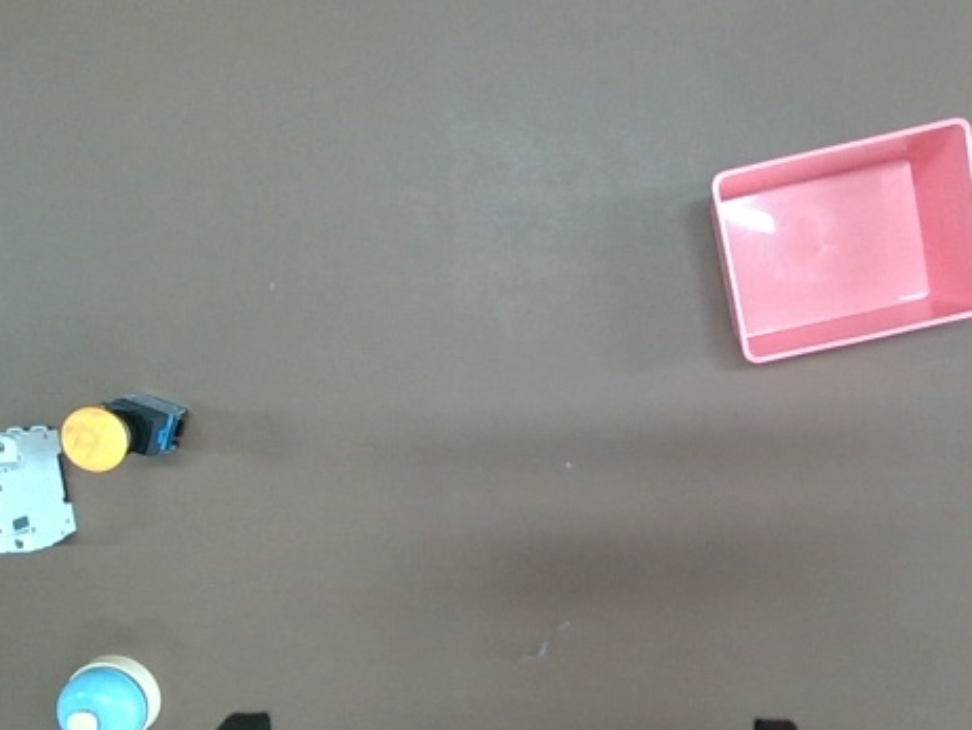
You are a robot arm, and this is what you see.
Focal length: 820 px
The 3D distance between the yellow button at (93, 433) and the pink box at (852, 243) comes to 18.9 in.
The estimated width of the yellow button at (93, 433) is 1.6 in.
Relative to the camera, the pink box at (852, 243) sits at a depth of 20.5 in.
